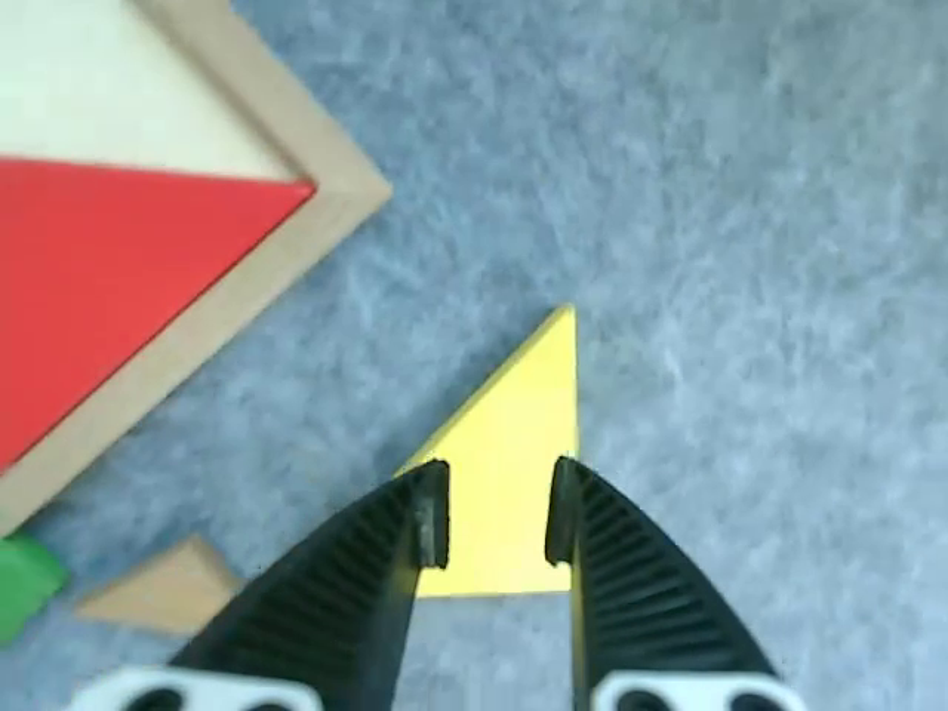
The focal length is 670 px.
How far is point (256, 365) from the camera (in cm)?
15.0
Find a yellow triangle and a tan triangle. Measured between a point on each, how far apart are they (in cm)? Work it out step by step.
Yellow triangle: pixel (501, 443), depth ≈ 15.2 cm
Tan triangle: pixel (179, 588), depth ≈ 15.6 cm
Gap in the image plane ≈ 8.2 cm
Depth gap = 15.6 - 15.2 = 0.4 cm
Total distance = √(gap in the image plane² + depth gap²) = √(8.2² + 0.4²) = 8.2 cm
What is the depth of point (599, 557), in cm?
9.8
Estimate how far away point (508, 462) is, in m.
0.154
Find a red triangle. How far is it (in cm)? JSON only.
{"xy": [107, 248], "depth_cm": 13.2}
